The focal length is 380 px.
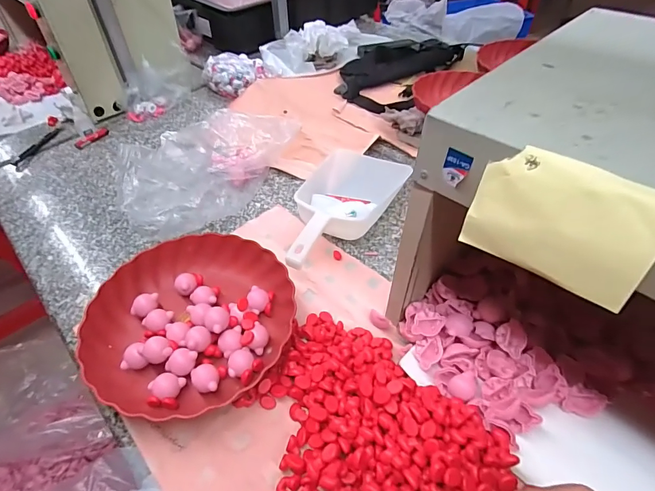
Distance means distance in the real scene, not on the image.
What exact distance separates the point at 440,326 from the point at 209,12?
1.083 meters

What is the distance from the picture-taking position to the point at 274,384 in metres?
0.407

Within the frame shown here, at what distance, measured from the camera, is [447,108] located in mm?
280

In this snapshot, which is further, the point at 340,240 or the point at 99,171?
the point at 99,171

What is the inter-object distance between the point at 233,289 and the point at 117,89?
0.592 metres

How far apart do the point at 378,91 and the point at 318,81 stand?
14.4 cm

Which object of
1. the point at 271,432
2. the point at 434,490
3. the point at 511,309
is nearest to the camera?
the point at 434,490

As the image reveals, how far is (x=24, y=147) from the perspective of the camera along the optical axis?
2.480ft

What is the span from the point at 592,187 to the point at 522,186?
0.115 feet

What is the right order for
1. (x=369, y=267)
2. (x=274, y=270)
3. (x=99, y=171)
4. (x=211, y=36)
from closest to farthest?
(x=274, y=270)
(x=369, y=267)
(x=99, y=171)
(x=211, y=36)

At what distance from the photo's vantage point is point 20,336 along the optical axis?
1.183 m

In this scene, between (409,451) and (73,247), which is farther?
(73,247)

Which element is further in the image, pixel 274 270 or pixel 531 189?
pixel 274 270

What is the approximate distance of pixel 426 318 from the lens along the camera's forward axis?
16.72 inches

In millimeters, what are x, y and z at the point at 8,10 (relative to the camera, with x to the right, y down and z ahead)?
(-871, -643, 962)

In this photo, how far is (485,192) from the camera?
0.264 meters

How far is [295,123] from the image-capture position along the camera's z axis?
70.3cm

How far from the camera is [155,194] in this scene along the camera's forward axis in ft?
2.061

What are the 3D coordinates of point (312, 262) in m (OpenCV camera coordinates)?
(-0.023, 0.025, 0.539)

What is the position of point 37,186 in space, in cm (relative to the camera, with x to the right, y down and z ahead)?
(-54.1, -11.1, 66.2)

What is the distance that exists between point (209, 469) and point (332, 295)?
24.1cm

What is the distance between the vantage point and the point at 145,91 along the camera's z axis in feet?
2.744

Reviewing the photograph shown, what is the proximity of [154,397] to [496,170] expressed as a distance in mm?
381
